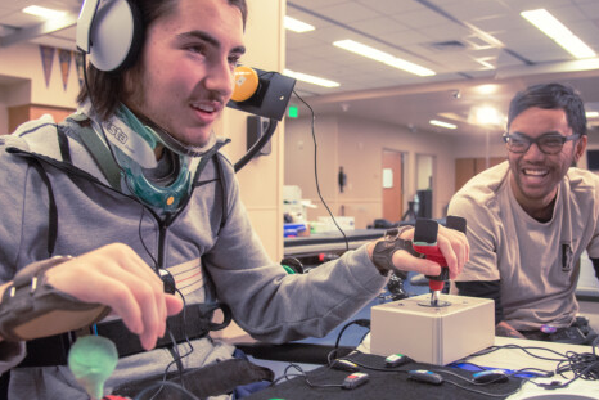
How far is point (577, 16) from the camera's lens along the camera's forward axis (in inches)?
225

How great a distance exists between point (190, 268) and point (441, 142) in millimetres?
14879

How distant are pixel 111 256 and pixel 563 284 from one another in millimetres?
1490

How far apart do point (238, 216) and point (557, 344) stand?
0.74 meters

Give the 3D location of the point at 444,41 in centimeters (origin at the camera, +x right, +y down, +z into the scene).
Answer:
(174, -189, 676)

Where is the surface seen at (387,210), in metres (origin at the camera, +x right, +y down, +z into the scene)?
(2.22, 0.26, 14.15)

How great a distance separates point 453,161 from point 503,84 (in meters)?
7.63

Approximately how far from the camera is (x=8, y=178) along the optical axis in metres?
0.88

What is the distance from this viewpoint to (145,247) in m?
1.03

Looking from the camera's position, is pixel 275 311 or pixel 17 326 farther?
pixel 275 311

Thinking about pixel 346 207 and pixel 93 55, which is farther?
pixel 346 207

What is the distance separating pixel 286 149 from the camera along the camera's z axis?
39.0 ft

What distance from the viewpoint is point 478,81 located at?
8.59 m

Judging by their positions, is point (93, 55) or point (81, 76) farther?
point (81, 76)

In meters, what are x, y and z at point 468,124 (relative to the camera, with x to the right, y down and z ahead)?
(3.96, -1.77, 13.09)

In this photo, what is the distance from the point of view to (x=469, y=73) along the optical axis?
847 centimetres

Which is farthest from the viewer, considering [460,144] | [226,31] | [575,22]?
[460,144]

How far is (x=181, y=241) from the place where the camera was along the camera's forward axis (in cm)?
111

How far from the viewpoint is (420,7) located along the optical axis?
5.59 metres

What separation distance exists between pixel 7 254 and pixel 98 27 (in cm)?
39

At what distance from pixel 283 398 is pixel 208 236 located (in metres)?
0.44

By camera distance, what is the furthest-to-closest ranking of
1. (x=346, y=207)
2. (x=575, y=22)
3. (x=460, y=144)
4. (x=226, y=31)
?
(x=460, y=144)
(x=346, y=207)
(x=575, y=22)
(x=226, y=31)

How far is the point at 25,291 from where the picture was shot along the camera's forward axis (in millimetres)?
552
